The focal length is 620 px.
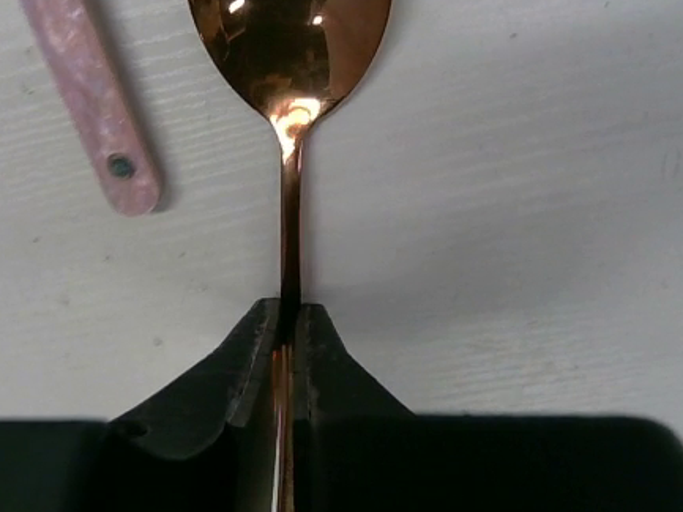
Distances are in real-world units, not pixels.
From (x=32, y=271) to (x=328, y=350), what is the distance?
84 mm

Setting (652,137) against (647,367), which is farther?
(647,367)

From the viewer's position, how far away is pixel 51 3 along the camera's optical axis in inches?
4.58

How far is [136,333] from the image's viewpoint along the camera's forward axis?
0.155m

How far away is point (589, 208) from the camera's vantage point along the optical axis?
0.473ft

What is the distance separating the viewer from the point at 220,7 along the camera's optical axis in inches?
4.65

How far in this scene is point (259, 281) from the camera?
150 mm

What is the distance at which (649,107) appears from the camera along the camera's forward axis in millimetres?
135

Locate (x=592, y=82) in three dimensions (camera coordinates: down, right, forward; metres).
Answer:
(-0.037, 0.053, 0.133)

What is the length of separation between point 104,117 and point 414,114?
0.066 m

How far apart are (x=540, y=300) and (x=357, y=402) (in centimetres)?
8.3

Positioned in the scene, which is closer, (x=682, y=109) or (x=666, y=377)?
(x=682, y=109)

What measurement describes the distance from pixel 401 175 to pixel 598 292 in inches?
2.26

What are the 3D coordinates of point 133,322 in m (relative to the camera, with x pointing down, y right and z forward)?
(0.017, -0.053, 0.154)

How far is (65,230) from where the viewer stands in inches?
5.66

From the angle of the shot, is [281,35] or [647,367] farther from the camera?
[647,367]

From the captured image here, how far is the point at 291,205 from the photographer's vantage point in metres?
0.138

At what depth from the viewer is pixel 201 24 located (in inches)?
4.71

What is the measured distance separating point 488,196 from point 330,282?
1.66 inches

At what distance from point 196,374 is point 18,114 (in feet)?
0.259

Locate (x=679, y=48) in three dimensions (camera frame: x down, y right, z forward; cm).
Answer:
(-4.4, 7.1, 13.0)

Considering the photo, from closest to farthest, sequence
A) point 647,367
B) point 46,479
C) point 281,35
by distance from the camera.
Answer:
point 46,479 → point 281,35 → point 647,367

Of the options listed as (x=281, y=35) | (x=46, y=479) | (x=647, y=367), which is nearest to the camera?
(x=46, y=479)
